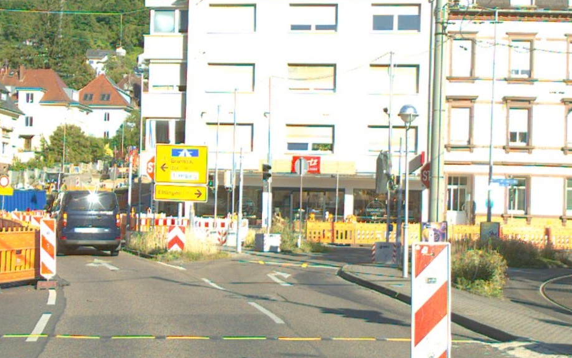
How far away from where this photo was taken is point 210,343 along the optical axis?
11557 millimetres

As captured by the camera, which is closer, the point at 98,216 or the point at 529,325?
the point at 529,325

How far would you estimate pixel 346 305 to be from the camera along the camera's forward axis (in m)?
16.2

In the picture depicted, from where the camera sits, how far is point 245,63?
5297 centimetres

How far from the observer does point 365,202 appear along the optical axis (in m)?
56.5

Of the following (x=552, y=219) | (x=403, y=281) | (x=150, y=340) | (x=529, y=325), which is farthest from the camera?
(x=552, y=219)

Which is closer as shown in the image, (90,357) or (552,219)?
(90,357)

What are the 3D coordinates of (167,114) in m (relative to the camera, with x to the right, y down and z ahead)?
(-6.34, -3.29, 53.79)

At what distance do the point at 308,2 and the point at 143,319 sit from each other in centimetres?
4035

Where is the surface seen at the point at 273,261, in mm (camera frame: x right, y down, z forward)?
(-367, 2309, 29429)

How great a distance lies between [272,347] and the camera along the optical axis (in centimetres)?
1122

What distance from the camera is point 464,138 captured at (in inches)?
2050

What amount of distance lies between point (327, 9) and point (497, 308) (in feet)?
126

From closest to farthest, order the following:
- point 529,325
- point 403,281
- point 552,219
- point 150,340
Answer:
1. point 150,340
2. point 529,325
3. point 403,281
4. point 552,219

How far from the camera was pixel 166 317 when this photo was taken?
1419 cm

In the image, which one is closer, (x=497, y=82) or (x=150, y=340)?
(x=150, y=340)

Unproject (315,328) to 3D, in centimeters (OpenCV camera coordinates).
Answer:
(38, 186, 1315)

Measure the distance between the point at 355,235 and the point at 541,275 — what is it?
18.7m

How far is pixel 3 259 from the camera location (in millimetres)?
18292

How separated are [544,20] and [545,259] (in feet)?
73.8

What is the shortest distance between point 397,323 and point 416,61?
39.2 m

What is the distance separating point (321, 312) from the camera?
49.7 feet

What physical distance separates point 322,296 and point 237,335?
5932 millimetres
